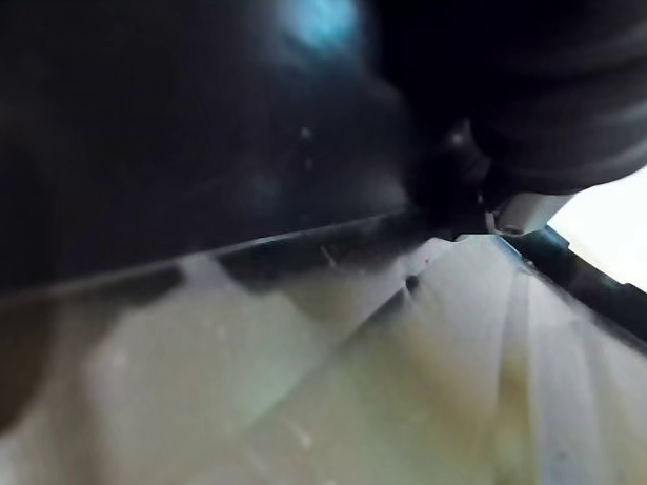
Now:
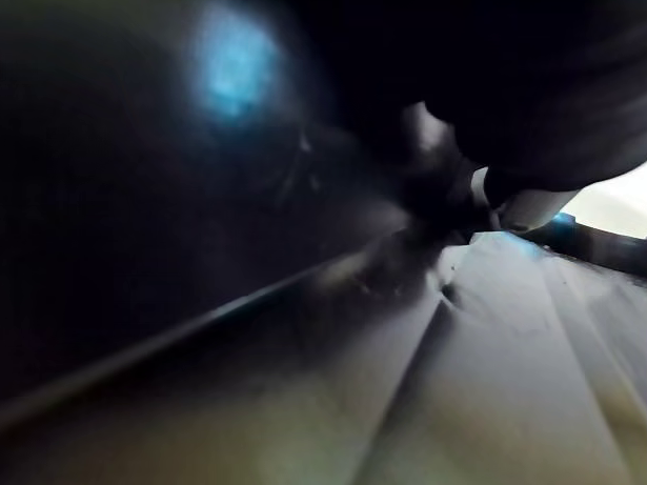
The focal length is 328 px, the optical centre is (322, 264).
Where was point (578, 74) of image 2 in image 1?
[426, 138]
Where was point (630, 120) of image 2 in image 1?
[463, 171]
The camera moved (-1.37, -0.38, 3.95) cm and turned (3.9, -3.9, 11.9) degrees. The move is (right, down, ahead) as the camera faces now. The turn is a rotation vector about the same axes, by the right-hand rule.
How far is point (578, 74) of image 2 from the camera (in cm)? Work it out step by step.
Match in image 1: (426, 138)
Lens distortion: small
Without the rotation = (426, 138) rotated by (-3.9, 3.9, -11.9) degrees = (422, 140)
Parallax in x = 422 - 578 = -156 px
Pixels from centre = 422 - 322 = 100 px
Depth = (focal length * move right - pixels from centre * move ahead) / parallax = (328 * (-1.37) - 100 * 3.95) / (-156) = (-449.36 - 395) / (-156) = -844.36 / (-156) = 5.4 cm
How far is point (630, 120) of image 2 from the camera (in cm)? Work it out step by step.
Match in image 1: (463, 171)
Lens distortion: small
Without the rotation = (463, 171) rotated by (-3.9, 3.9, -11.9) degrees = (467, 163)
Parallax in x = 467 - 630 = -163 px
Pixels from centre = 467 - 322 = 145 px
Depth = (focal length * move right - pixels from centre * move ahead) / parallax = (328 * (-1.37) - 145 * 3.95) / (-163) = (-449.36 - 572.75) / (-163) = -1022.11 / (-163) = 6.3 cm
